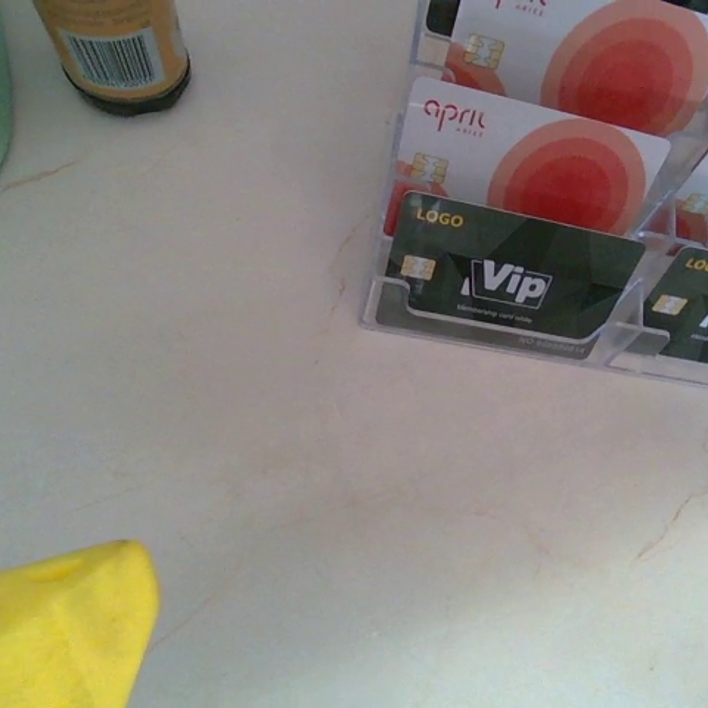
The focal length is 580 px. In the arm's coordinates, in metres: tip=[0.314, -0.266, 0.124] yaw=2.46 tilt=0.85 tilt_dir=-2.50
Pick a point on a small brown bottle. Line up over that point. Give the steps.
Small brown bottle: at (111, 50)
Where the gripper would land: (360, 573)
Offset right in the picture ≈ -0.093 m
Offset up in the picture ≈ 0.163 m
Picture right, in the arm's axes = (cos(yaw), sin(yaw)) = (cos(2.46), sin(2.46)) = (-0.777, 0.630)
Picture up, in the arm's axes = (-sin(yaw), cos(yaw)) = (-0.630, -0.777)
Move = offset right × picture right + offset up × picture up = -0.093 × (-0.777, 0.630) + 0.163 × (-0.630, -0.777) = (-0.030, -0.185) m
Target = tip + move = (0.314, -0.266) + (-0.030, -0.185) = (0.284, -0.451) m
Distance to move = √((-0.030)² + (-0.185)²) = 0.187 m
Already lined up (within 0.02 m)? 0.187 ≥ 0.02, so no
